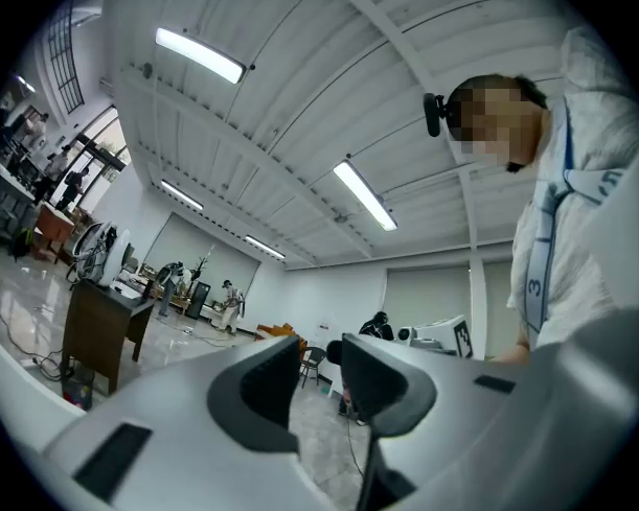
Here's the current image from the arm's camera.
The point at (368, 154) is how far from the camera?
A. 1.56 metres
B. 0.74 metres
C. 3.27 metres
A.
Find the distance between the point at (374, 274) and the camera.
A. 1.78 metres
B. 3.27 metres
B.
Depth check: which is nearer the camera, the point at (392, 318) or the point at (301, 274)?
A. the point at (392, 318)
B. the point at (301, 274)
A.
